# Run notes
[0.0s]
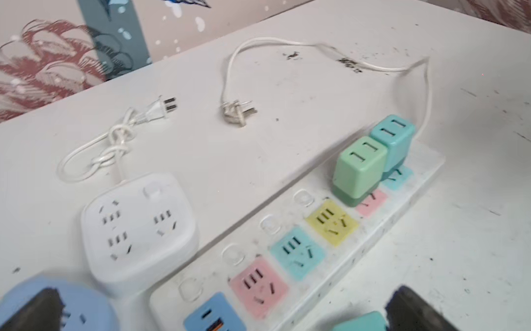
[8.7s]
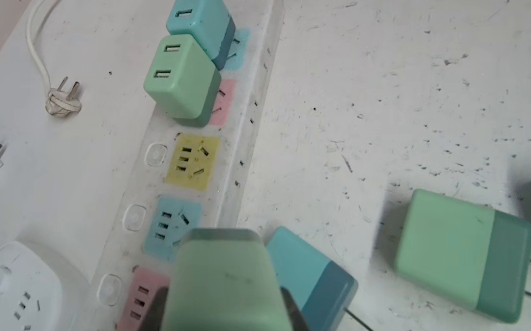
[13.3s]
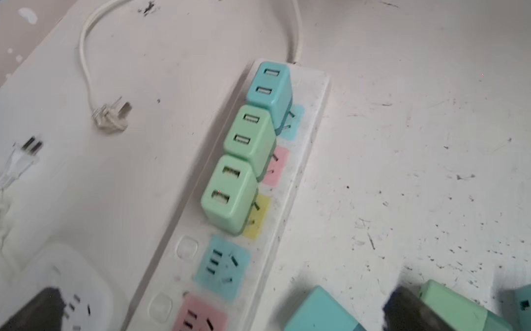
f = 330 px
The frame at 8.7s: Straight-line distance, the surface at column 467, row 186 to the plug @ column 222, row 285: 16.9 centimeters.
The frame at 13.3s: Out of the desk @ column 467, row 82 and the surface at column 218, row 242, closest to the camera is the surface at column 218, row 242.
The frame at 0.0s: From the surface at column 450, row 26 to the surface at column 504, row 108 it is 22.4 centimeters.
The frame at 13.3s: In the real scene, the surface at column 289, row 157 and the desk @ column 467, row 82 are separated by 18.2 centimeters, point to point.
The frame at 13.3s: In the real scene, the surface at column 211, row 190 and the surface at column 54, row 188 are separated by 21.6 centimeters, point to point.
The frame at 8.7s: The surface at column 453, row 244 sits 16.8 centimeters from the camera.
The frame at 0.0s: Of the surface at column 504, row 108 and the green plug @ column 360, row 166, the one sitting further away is the surface at column 504, row 108.
